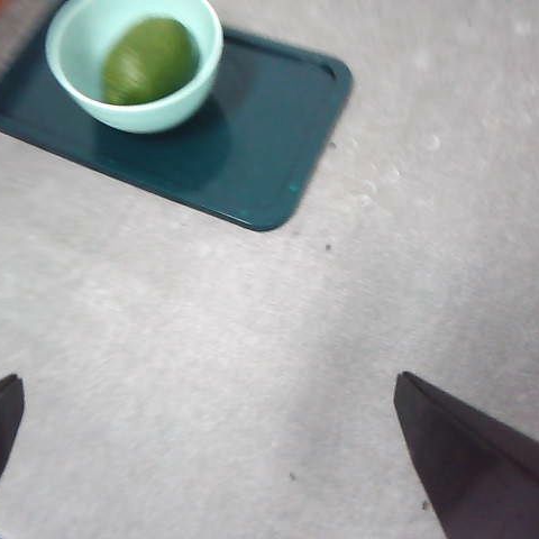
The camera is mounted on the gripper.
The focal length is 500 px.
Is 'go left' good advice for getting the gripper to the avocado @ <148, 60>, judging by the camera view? yes
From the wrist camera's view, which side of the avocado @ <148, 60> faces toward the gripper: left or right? right
